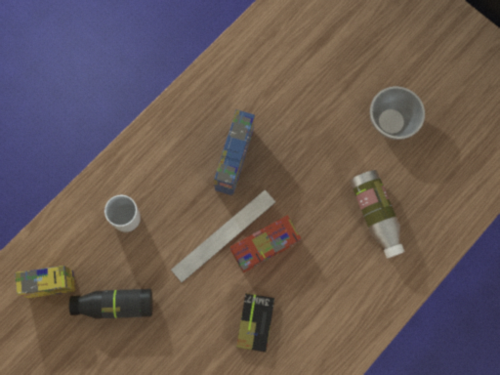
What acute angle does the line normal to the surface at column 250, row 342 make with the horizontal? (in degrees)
90
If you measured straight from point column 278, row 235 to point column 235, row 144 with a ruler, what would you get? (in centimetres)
15.9
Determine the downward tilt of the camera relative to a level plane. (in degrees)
76
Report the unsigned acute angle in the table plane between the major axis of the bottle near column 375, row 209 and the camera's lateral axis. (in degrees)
70
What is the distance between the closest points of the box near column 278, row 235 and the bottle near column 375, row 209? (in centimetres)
11.1
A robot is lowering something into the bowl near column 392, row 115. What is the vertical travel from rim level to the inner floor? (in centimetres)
4.5
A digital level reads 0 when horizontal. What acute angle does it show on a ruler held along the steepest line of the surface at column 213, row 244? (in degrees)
0
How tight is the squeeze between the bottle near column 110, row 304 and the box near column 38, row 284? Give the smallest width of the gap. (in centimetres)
0.9
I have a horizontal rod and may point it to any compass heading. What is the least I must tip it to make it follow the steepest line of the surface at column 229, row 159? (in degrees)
0
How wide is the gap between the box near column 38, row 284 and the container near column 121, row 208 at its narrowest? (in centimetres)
9.3
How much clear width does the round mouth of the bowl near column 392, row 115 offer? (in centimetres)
8.3
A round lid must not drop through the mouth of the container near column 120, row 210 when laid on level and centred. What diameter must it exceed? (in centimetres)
4.6
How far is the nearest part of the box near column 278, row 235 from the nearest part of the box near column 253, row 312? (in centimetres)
3.3
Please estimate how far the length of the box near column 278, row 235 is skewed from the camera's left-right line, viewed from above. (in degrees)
29
